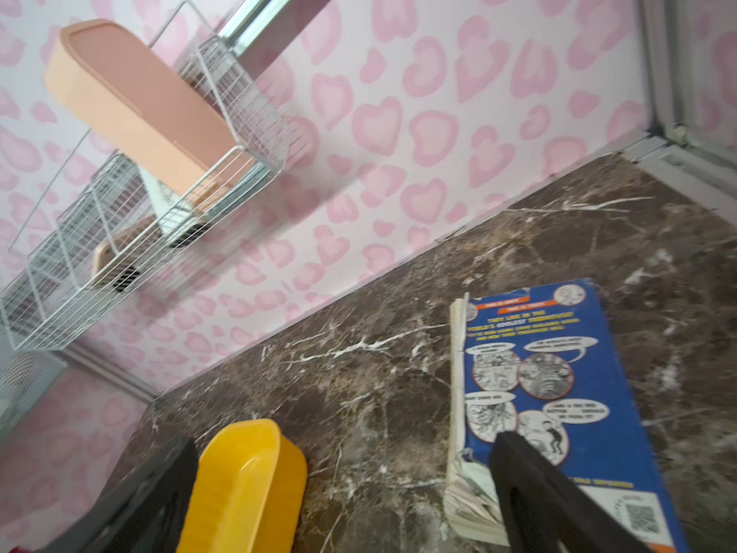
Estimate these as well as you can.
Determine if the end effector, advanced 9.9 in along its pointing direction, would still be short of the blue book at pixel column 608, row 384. no
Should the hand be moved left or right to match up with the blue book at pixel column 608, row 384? Going by the photo, right.
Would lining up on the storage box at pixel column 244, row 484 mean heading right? no
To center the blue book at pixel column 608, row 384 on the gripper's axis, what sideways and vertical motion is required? Go 0.197 m to the right and 0.079 m down.
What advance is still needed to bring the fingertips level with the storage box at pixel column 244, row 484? Roughly 0.200 m.
